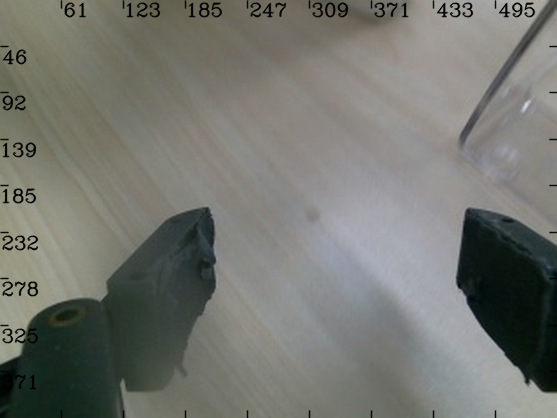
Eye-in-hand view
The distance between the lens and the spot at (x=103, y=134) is 19.0 centimetres.
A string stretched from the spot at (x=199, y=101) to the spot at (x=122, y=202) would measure 6.3 centimetres.
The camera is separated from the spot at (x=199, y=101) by 19.5 centimetres.
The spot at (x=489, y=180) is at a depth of 16.4 centimetres.
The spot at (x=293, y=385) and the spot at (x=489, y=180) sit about 12.1 centimetres from each other.
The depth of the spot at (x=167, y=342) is 7.2 centimetres.
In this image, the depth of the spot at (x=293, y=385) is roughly 13.7 centimetres.
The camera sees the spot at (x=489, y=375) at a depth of 13.3 centimetres.
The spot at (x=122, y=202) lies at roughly 17.4 centimetres from the camera.
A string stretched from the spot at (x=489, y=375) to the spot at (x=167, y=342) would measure 12.1 centimetres.
